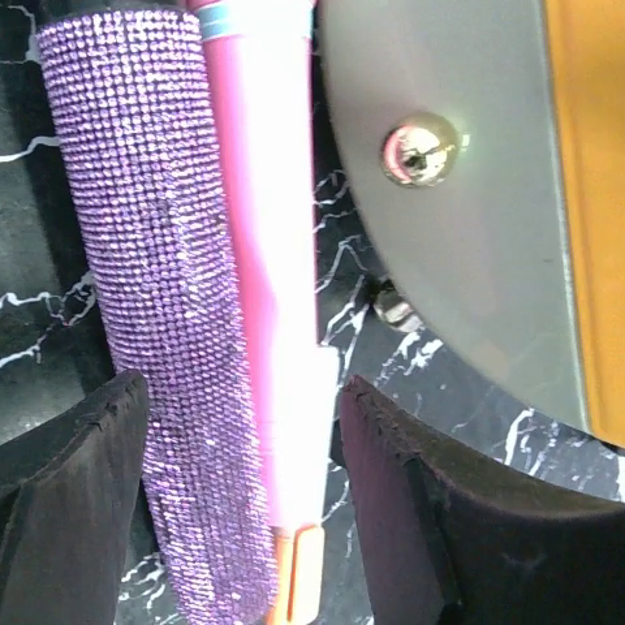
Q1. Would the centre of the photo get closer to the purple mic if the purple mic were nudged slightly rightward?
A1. yes

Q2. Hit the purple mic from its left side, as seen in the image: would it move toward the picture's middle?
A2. yes

